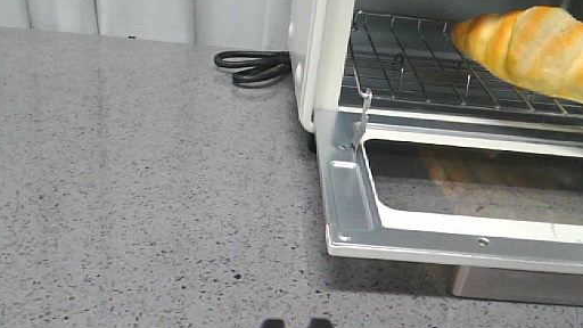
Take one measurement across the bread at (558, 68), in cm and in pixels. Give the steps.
Actual size ~ 5.1 cm
Edges: (550, 95), (574, 19)
Apparent size = sqrt((574 - 550)**2 + (95 - 19)**2) = 80 px
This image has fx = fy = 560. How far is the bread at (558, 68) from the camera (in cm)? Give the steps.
Distance from the camera = focal length * actual size / apparent size = 560 * 5.1 / 80 = 35.7 cm
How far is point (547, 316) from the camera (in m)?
0.312
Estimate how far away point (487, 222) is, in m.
0.318
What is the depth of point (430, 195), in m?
0.409
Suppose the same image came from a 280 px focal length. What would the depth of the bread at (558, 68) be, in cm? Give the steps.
Distance from the camera = focal length * actual size / apparent size = 280 * 5.1 / 80 = 17.9 cm
